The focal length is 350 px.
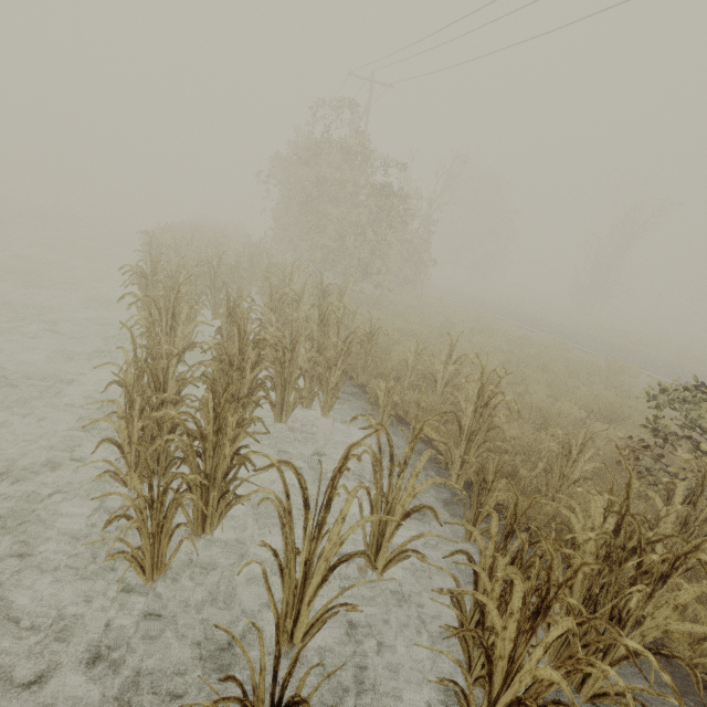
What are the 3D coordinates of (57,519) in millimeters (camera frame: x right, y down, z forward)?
(-2854, 1606, 3414)

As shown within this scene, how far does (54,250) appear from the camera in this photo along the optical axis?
591 inches

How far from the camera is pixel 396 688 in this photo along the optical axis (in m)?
2.65

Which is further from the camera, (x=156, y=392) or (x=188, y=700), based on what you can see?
(x=156, y=392)

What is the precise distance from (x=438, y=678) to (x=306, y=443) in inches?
134

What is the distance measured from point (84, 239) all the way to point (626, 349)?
96.6 feet

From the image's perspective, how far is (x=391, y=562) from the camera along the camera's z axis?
326 cm

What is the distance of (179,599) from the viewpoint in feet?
9.70

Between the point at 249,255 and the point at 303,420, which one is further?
the point at 249,255

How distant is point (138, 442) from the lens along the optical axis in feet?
11.2

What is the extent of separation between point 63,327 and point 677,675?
10767 mm

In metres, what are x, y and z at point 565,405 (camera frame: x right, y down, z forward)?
(4.43, 1.10, 7.41)

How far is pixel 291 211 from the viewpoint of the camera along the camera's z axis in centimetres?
1944

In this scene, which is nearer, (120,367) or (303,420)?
(120,367)

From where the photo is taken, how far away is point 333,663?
2732 mm

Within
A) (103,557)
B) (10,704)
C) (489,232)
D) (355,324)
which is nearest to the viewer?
(10,704)

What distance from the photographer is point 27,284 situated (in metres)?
9.98

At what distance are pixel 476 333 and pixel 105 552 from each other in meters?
12.2

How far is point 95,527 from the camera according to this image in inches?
134

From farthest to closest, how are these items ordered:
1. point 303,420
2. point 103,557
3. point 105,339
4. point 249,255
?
point 249,255
point 105,339
point 303,420
point 103,557
